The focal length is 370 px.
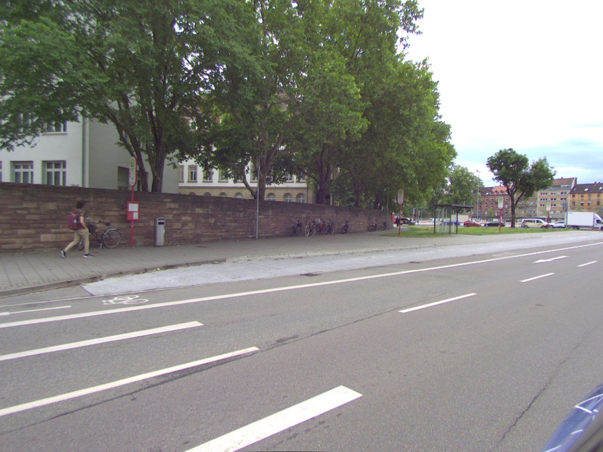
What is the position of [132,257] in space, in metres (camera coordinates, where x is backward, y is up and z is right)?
(-12.27, -1.00, -5.63)

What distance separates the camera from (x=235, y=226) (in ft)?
65.8

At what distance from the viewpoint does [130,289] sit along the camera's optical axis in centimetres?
821

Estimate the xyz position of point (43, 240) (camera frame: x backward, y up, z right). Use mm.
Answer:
(-12713, -473, -9011)

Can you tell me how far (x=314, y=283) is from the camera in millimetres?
9507

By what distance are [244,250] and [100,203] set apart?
230 inches

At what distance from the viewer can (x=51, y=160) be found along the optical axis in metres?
21.5

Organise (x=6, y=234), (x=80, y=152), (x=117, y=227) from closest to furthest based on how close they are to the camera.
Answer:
1. (x=6, y=234)
2. (x=117, y=227)
3. (x=80, y=152)

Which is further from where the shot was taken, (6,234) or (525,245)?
(525,245)

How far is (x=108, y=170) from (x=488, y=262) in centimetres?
2141

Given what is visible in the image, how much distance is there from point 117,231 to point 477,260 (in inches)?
578

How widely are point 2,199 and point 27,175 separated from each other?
12470 millimetres

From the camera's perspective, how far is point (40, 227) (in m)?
12.6

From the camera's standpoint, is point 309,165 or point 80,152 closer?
point 80,152

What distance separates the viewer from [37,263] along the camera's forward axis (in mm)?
10116

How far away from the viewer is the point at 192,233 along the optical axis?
58.1ft

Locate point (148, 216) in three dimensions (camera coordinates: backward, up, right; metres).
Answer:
(-15.82, 0.38, -6.59)

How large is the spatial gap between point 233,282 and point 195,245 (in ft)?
24.8

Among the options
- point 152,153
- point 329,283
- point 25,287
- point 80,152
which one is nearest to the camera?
point 25,287

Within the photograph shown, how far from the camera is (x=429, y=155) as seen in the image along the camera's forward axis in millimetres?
30030

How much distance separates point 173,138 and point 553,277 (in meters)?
17.3

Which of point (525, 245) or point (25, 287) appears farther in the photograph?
point (525, 245)

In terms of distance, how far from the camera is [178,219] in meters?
17.0
